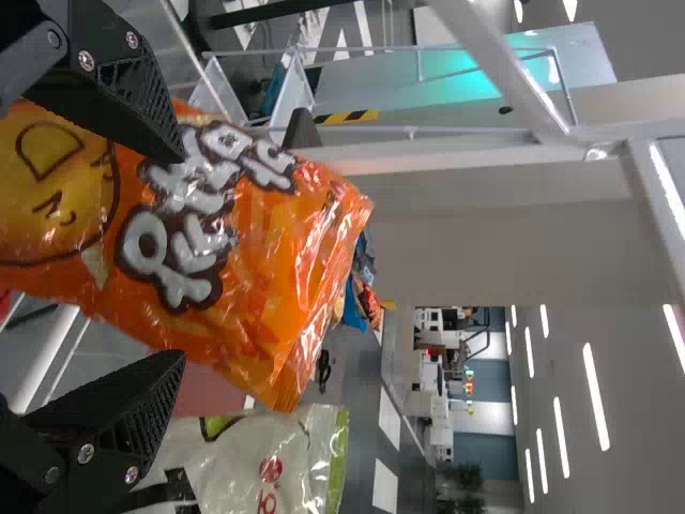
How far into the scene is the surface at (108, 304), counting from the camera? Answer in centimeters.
19.7 centimeters.

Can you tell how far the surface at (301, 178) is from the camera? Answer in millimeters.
254 millimeters.

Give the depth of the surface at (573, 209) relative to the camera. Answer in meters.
1.525 meters.

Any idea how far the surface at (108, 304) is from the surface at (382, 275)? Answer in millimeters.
1788 millimeters.

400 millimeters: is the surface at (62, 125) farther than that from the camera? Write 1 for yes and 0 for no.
0

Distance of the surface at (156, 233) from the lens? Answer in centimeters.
19.6 centimeters.

